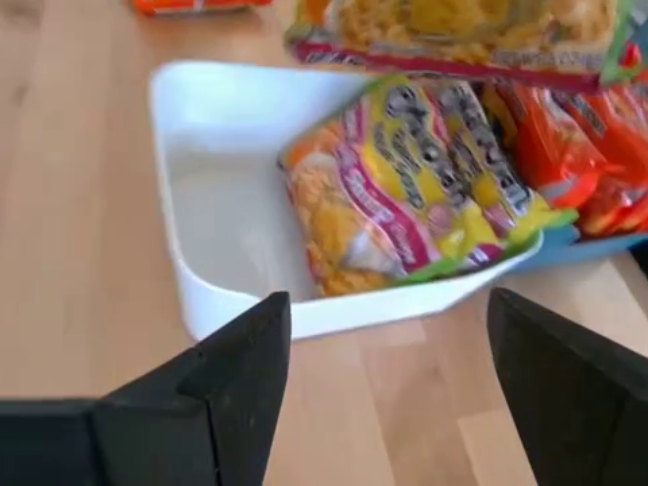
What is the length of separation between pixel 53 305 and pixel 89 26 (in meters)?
0.239

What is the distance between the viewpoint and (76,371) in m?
0.208

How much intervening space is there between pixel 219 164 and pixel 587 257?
0.297 meters

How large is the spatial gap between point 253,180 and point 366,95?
0.095 meters

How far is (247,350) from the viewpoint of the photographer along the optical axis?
0.075 meters

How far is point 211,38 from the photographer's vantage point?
0.382 meters

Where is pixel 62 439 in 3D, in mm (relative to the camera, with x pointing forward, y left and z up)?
(38, 22, -17)

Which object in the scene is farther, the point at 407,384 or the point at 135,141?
the point at 135,141

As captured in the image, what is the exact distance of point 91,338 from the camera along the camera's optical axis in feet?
0.716

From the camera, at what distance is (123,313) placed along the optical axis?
0.229m

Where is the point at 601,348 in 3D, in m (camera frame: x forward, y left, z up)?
(0.070, -0.045, -0.017)

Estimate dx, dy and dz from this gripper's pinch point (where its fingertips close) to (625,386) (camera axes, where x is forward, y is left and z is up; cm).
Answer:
(-5.0, -2.6, -0.2)

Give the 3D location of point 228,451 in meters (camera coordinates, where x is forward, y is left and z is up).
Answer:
(0.066, 0.014, -0.031)

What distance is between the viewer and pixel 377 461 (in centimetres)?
22.2

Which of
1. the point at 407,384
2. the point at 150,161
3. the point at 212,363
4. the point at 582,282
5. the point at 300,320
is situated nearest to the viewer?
the point at 212,363

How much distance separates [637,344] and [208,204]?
0.329 metres

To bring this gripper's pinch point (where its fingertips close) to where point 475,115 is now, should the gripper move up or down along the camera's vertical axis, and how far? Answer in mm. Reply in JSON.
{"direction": "up", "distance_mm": 89}

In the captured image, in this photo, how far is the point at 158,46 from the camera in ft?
1.166

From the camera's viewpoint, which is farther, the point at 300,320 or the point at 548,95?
the point at 548,95

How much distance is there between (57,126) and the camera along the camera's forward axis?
284 mm

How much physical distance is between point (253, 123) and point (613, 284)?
1.032 feet

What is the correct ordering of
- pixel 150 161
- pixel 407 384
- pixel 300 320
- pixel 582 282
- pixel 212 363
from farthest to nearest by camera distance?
1. pixel 582 282
2. pixel 150 161
3. pixel 407 384
4. pixel 300 320
5. pixel 212 363

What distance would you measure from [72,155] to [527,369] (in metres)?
0.283

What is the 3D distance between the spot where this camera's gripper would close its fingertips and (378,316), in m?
0.148

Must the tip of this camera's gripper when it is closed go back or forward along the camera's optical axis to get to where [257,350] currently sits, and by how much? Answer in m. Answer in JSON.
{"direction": "back", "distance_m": 0.031}

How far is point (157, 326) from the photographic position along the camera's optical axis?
230 mm
